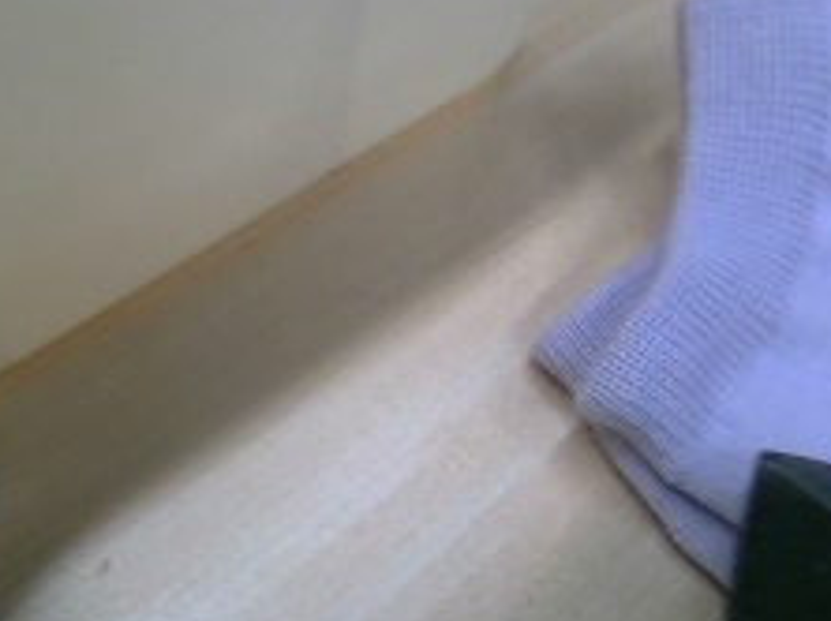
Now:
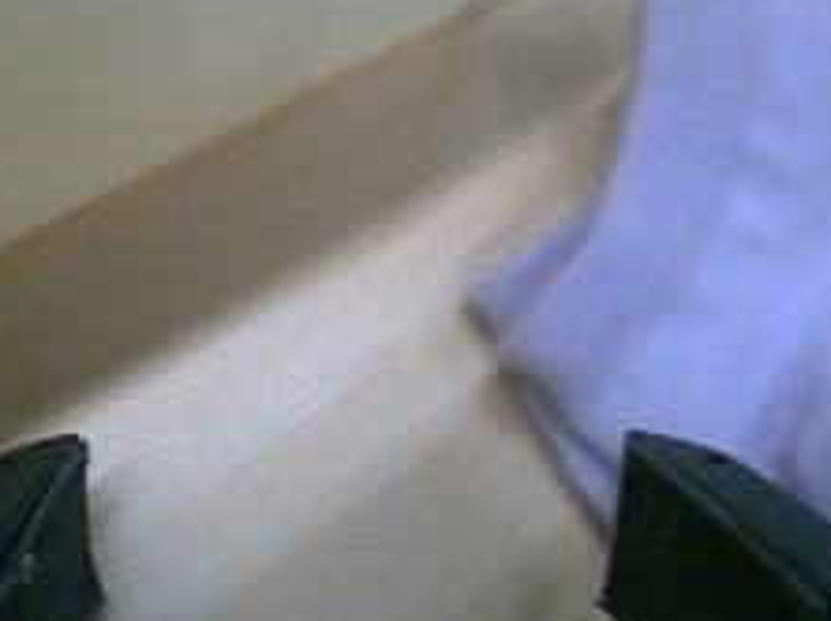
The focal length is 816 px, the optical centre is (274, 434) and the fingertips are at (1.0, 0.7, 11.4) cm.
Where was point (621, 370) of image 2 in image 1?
[722, 411]
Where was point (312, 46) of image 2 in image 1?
[344, 120]
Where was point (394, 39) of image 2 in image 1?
[427, 108]
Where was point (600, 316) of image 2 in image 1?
[687, 352]
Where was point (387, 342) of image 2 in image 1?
[456, 413]
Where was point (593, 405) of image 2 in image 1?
[695, 453]
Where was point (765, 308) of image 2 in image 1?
out of view
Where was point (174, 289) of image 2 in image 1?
[219, 379]
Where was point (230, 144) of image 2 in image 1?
[267, 228]
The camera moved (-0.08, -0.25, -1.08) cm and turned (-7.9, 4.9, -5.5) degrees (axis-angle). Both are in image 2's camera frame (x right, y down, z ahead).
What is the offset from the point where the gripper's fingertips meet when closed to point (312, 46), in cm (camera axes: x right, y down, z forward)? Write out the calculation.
Same point in image 1: (344, 120)
Lens distortion: small
Without the rotation = (344, 120) rotated by (7.9, -4.9, 5.5) degrees = (313, -10)
Shift in y = -10 − 46 = -56 px
Pixels from centre = -10 − 434 = -444 px
Depth = (focal length × move down − pixels from centre × move ahead) / shift = (816 × (-0.25) − (-444) × (-1.08)) / (-56) = (-204 − 479.52) / (-56) = -683.52 / (-56) = 12.2 cm
Right of the camera = (x − centre x) × depth / focal length = (312 − 274) × 12.2 / 816 = 0.6 cm
Down from the camera = (y − centre y) × depth / focal length = (46 − 434) × 12.2 / 816 = -5.8 cm
From the fingertips = (right, down, depth) − fingertips = (0.6, -5.8, 12.2) − (1.0, 0.7, 11.4) = (-0.4, -6.5, 0.8) cm
Would closing now pinch that exact spot? no
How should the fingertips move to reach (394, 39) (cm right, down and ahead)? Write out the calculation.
Same point in image 1: (427, 108)
Lens distortion: small
Without the rotation = (427, 108) rotated by (7.9, -4.9, 5.5) degrees = (401, -11)
Shift in y = -11 − 39 = -50 px
Pixels from centre = -11 − 434 = -445 px
Depth = (focal length × move down − pixels from centre × move ahead) / shift = (816 × (-0.25) − (-445) × (-1.08)) / (-50) = (-204 − 480.6) / (-50) = -684.6 / (-50) = 13.7 cm
Right of the camera = (x − centre x) × depth / focal length = (394 − 274) × 13.7 / 816 = 2.0 cm
Down from the camera = (y − centre y) × depth / focal length = (39 − 434) × 13.7 / 816 = -6.6 cm
From the fingertips = (right, down, depth) − fingertips = (2.0, -6.6, 13.7) − (1.0, 0.7, 11.4) = (1.0, -7.3, 2.3) cm
Would closing now pinch that exact spot? no
